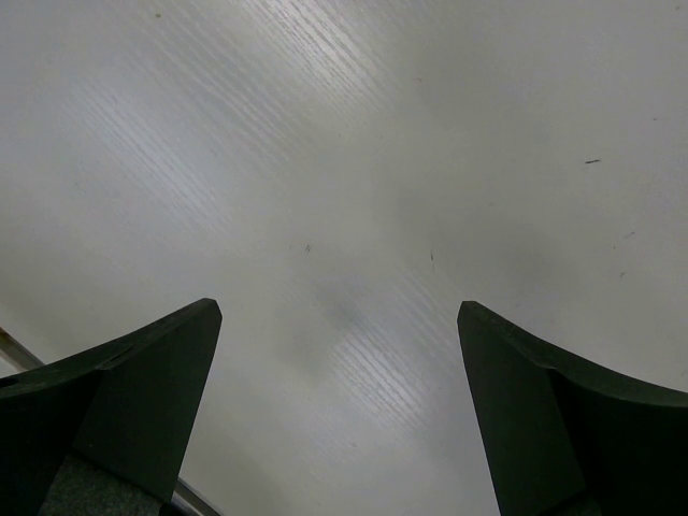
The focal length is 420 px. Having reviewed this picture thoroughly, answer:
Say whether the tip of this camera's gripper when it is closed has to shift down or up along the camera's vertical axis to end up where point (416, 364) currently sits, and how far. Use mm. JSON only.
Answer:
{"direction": "down", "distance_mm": 49}

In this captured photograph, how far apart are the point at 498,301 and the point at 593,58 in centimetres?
13.3

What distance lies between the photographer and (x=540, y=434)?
0.085 metres

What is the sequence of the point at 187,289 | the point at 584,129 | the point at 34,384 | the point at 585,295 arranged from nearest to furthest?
the point at 34,384 < the point at 584,129 < the point at 585,295 < the point at 187,289

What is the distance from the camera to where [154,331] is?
4.31 inches

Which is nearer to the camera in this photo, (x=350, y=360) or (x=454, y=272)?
(x=454, y=272)

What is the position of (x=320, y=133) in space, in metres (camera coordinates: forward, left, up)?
(0.225, 0.017, 0.065)

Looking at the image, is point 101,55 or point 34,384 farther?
point 101,55

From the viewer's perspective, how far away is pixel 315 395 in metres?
0.273

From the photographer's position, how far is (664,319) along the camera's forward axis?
0.238 meters

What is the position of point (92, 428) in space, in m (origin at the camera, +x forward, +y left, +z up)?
(0.079, 0.049, -0.033)

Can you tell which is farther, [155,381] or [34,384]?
[155,381]

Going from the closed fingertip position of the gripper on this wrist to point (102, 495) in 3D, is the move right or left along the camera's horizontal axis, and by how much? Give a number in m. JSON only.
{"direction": "left", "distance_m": 0.044}

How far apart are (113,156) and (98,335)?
0.392ft

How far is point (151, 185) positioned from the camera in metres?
0.242

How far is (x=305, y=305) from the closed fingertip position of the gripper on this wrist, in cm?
10.9

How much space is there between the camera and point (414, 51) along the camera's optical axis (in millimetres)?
209

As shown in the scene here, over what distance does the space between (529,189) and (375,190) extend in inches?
3.22

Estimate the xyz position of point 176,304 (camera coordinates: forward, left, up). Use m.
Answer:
(0.263, 0.111, -0.031)

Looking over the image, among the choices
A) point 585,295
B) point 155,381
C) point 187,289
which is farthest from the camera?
point 187,289

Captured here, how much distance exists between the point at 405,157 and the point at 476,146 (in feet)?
0.122

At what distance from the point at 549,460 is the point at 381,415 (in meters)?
0.204

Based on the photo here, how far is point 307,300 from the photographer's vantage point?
25.4 cm

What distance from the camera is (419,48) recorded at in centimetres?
20.9

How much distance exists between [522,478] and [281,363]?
0.196m

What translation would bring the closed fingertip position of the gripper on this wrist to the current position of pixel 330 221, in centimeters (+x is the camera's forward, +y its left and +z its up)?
(8.9, 0.7, 3.8)

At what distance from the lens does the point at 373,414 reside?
0.898 feet
